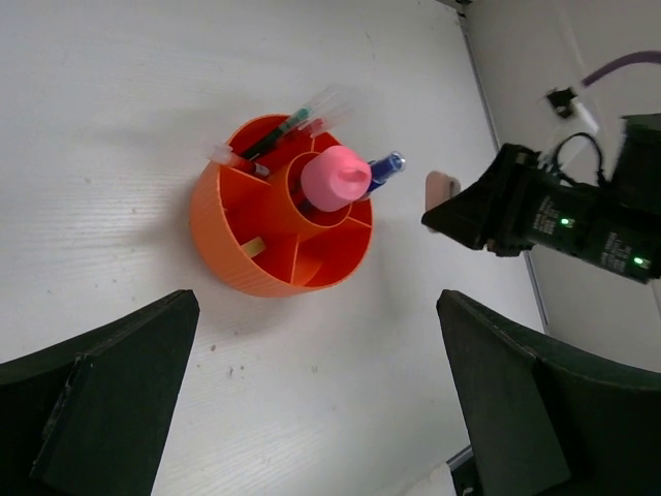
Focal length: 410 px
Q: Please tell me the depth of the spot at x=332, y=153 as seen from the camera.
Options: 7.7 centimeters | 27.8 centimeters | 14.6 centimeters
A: 27.8 centimeters
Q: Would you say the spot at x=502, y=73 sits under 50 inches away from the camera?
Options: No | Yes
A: Yes
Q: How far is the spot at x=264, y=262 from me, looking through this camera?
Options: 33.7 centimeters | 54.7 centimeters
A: 33.7 centimeters
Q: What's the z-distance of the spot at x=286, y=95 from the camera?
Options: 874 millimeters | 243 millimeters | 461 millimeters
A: 461 millimeters
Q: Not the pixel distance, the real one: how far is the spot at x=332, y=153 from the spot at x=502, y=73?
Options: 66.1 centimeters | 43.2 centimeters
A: 66.1 centimeters
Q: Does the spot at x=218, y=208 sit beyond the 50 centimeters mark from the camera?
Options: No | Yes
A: No
